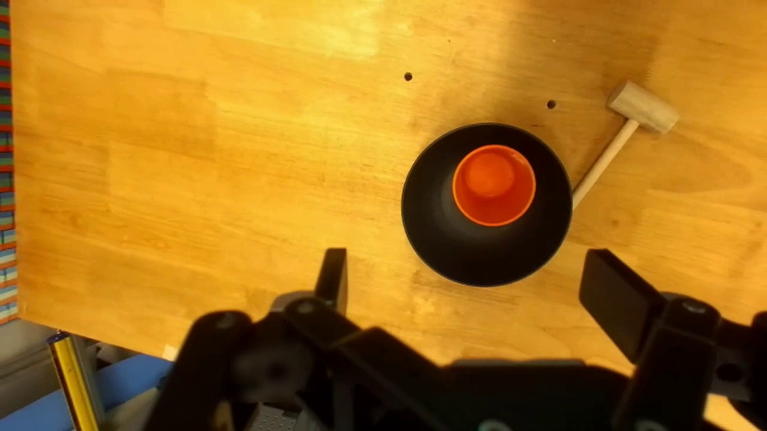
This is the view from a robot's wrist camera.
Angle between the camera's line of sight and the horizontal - 74°
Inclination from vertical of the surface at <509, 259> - 26°
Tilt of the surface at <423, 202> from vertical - 29°
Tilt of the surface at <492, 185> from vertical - 88°
